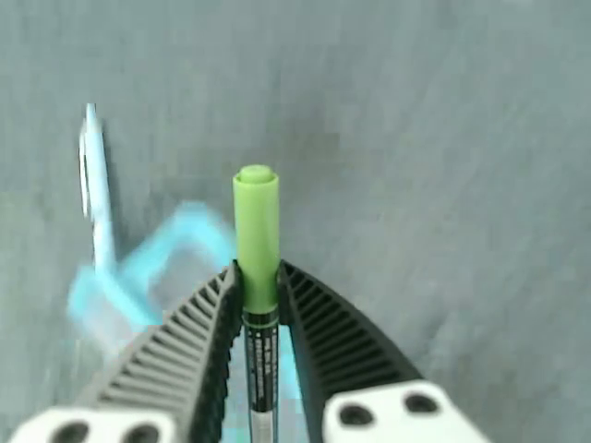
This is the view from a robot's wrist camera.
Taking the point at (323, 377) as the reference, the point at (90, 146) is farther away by 0.181 m.
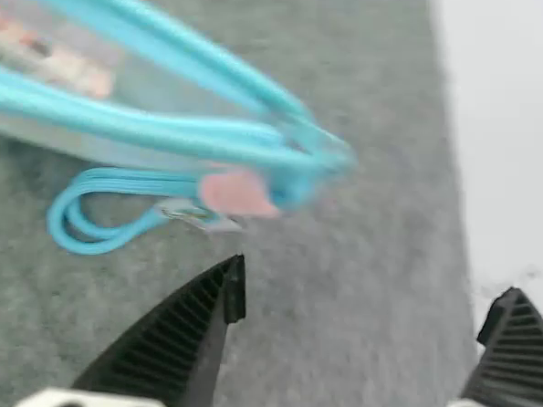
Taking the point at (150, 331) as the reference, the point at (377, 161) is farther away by 0.257 m.
